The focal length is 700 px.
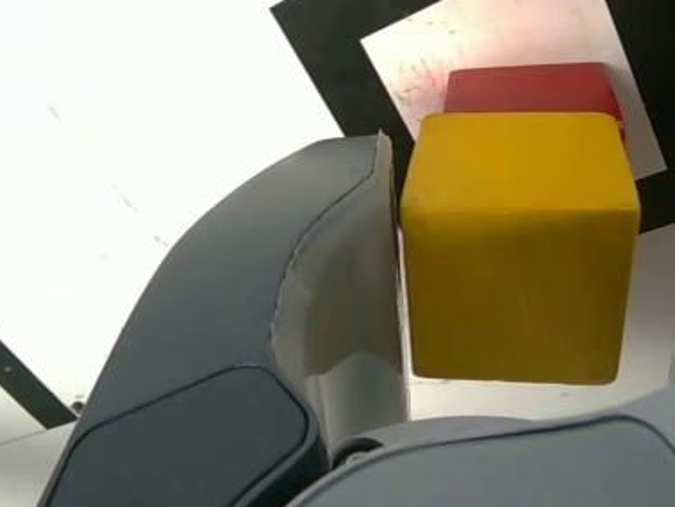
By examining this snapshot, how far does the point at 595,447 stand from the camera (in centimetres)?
5.9

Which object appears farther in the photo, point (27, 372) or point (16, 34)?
point (27, 372)

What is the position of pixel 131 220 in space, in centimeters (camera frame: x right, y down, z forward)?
(-6.8, -1.1, 23.6)

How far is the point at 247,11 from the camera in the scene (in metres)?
0.186

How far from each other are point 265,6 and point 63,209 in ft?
0.341

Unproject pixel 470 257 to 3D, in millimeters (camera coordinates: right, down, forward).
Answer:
(23, 1, 117)

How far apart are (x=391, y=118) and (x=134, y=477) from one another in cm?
14.5

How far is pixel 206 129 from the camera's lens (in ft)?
0.689

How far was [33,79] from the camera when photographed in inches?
8.33

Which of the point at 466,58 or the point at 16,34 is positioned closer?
the point at 466,58

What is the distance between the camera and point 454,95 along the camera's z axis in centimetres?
17.1

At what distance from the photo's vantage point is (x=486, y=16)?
174 millimetres

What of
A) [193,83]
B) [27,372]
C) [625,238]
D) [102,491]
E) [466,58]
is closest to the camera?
[102,491]

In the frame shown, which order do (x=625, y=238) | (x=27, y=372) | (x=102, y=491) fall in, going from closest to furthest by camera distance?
(x=102, y=491)
(x=625, y=238)
(x=27, y=372)

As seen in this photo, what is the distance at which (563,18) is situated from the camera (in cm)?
17.0

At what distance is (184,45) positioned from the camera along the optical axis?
0.641 ft

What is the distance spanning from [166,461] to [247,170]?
154 mm

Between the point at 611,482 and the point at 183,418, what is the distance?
0.042 m

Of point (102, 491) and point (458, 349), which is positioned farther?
point (458, 349)

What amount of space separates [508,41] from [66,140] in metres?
0.138

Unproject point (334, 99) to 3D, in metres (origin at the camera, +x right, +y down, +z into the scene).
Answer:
(-0.001, -0.044, 0.196)

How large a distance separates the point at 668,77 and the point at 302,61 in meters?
0.098

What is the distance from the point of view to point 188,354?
0.080 m
